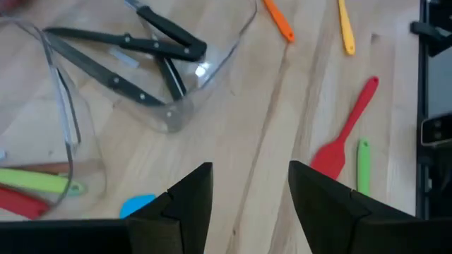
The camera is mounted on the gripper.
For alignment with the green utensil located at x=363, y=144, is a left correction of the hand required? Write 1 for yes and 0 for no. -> 0
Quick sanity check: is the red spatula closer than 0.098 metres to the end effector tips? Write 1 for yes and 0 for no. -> 0
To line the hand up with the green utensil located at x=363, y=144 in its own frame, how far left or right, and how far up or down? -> 0.173 metres right, 0.069 metres down
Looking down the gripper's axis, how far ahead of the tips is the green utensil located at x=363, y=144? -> 0.187 metres
